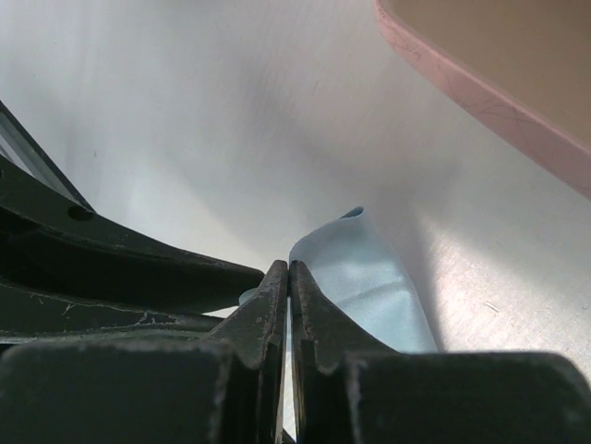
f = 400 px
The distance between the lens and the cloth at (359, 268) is 16.6 centimeters.
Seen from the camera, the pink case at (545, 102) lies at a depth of 9.3 centimeters.
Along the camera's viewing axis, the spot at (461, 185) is 15.4 centimeters out.
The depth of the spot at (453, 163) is 15.4 centimeters.
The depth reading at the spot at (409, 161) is 16.4 centimeters.
